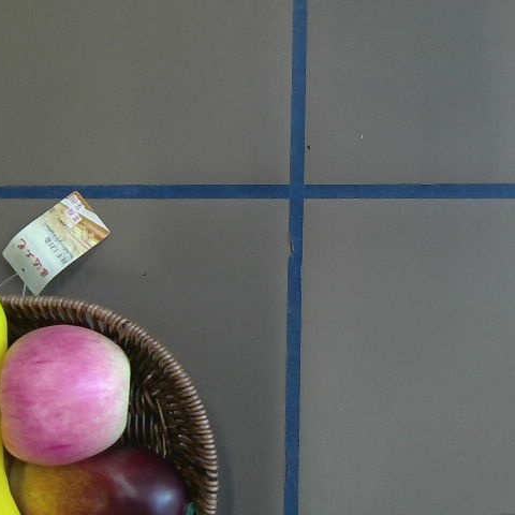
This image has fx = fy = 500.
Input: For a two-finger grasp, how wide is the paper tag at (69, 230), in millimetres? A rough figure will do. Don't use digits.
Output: forty-one millimetres
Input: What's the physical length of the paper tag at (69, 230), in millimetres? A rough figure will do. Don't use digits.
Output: seventy-one millimetres
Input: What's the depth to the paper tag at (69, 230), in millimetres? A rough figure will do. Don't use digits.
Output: three hundred sixty-two millimetres
